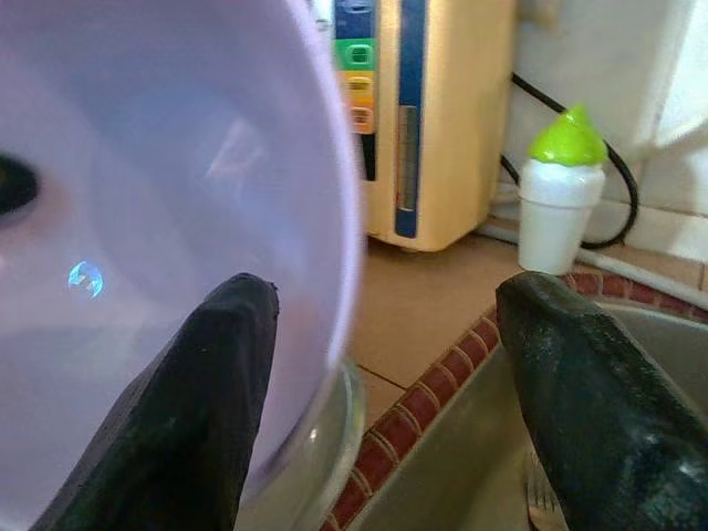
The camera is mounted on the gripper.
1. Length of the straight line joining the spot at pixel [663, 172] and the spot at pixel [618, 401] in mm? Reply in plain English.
It's about 363 millimeters.
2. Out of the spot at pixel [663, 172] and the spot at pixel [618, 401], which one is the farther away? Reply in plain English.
The spot at pixel [663, 172] is deeper.
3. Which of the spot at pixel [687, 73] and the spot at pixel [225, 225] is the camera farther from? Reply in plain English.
The spot at pixel [687, 73] is farther.
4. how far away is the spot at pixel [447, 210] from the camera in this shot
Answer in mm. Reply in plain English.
310 millimeters or so.
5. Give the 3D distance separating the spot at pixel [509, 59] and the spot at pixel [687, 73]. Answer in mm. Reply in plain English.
About 125 millimeters apart.
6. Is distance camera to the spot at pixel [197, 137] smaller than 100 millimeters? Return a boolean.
False
